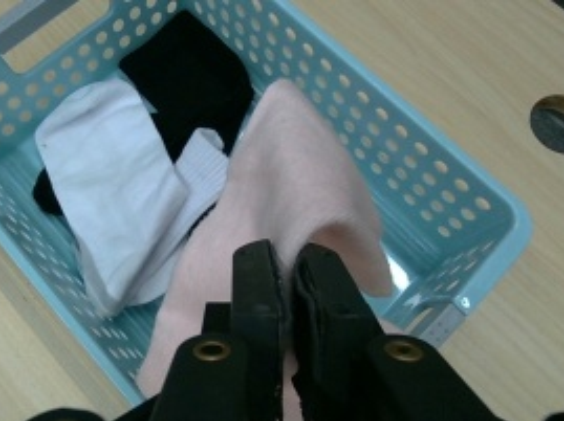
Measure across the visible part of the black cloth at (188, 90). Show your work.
Real size ≈ 7.1 cm
Endpoints: (155, 109), (239, 62)
Size in the image = √((239 − 155)² + (109 − 62)²) = 96 px
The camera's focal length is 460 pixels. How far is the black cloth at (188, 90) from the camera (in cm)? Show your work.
Depth = focal length × real size ÷ size in the image = 460 × 7.1 ÷ 96 = 34.0 cm
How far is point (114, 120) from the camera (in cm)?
32.7
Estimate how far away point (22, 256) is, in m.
0.228
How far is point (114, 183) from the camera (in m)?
0.300
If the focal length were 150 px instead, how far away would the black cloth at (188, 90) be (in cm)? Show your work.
Depth = focal length × real size ÷ size in the image = 150 × 7.1 ÷ 96 = 11.1 cm
